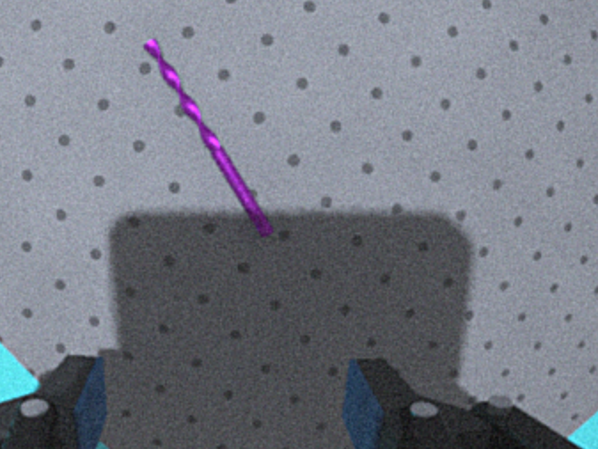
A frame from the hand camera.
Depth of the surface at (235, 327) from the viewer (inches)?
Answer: 5.0
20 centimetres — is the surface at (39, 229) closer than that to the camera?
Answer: yes
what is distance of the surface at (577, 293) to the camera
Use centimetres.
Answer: 14.2
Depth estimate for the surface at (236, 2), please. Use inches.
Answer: 4.3
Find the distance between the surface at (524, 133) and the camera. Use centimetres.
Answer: 12.7
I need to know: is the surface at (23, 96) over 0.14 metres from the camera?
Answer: no
